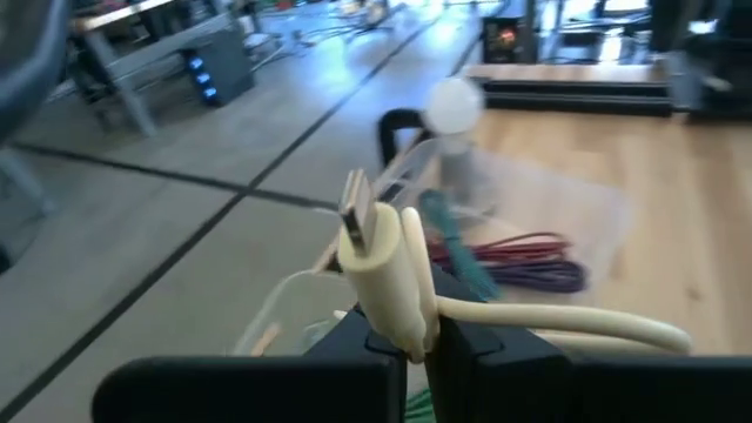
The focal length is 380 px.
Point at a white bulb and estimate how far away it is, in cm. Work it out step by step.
Position in the image: (455, 99)
Opposite edges: (428, 106), (483, 106)
Apparent size = 483 - 428 = 55 px
Physical size ≈ 5.5 cm
Distance from the camera = focal length · physical size / apparent size = 380 · 5.5 / 55 = 38.0 cm
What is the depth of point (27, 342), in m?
1.580
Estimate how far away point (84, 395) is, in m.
1.343
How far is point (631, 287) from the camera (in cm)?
33.6
